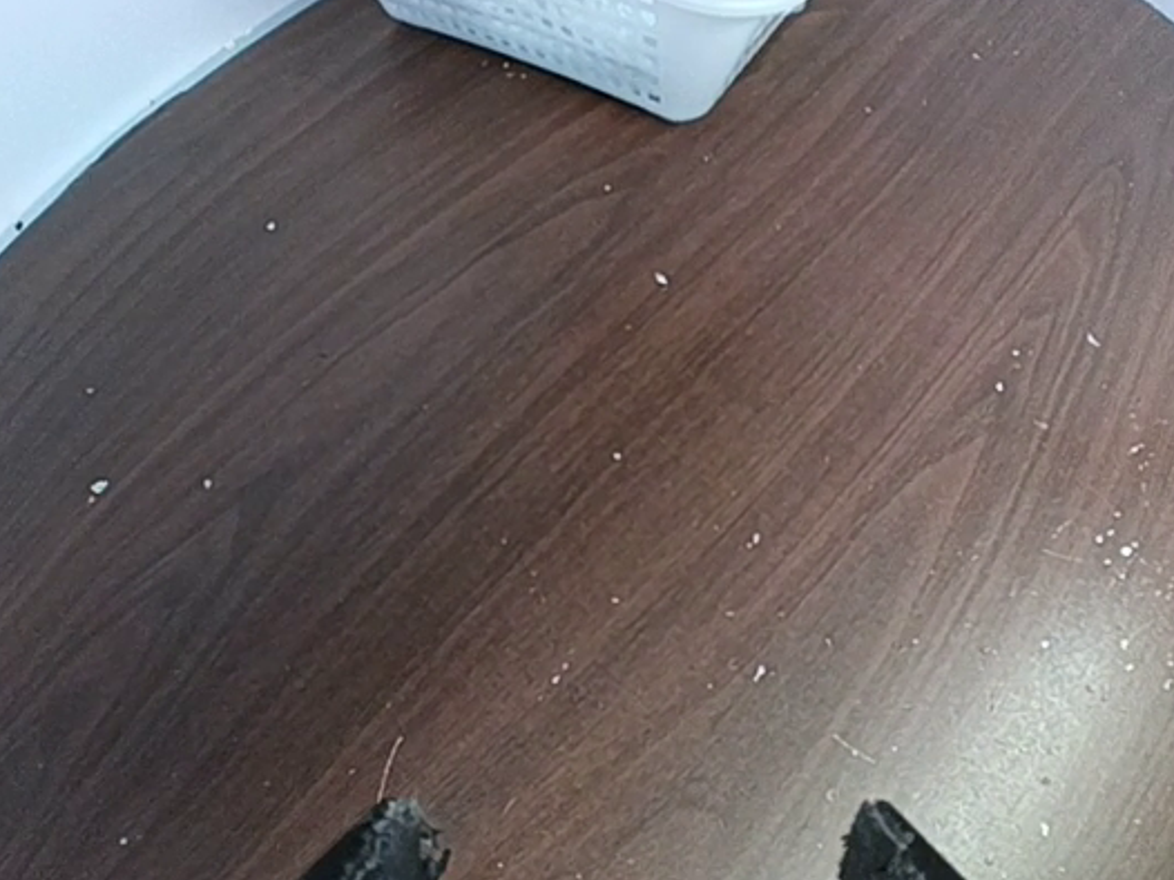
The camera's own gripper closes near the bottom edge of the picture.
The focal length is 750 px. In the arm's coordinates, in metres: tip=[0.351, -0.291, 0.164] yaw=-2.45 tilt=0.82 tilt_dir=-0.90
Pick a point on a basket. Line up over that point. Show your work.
Basket: pixel (657, 41)
Spot straight below the gripper: (617, 793)
Offset right in the picture ≈ 0.012 m
Offset up in the picture ≈ 0.277 m
Picture right, in the arm's axes = (cos(yaw), sin(yaw)) = (cos(-2.45), sin(-2.45)) = (-0.770, -0.638)
Picture up, in the arm's axes = (-sin(yaw), cos(yaw)) = (0.638, -0.770)
Move = offset right * picture right + offset up * picture up = 0.012 * (-0.770, -0.638) + 0.277 * (0.638, -0.770) = (0.167, -0.221) m
Goal = tip + move = (0.351, -0.291) + (0.167, -0.221) = (0.518, -0.512) m
Distance to move = sqrt(0.167^2 + (-0.221)^2) = 0.277 m
Already lined up (within 0.02 m)? 0.277 >= 0.02, so no
